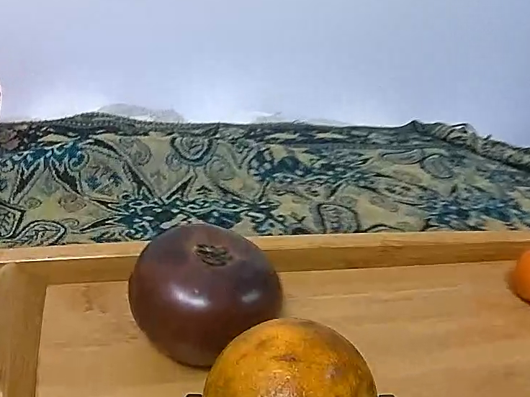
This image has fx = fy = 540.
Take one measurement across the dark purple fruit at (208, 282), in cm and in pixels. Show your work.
Real size ≈ 6.1 cm
Endpoints: (143, 332), (257, 247)
Size in pixels = √((257 − 143)² + (332 − 247)²) = 142 px
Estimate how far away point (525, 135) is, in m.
0.715
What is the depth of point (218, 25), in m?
0.534
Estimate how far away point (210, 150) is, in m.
0.391
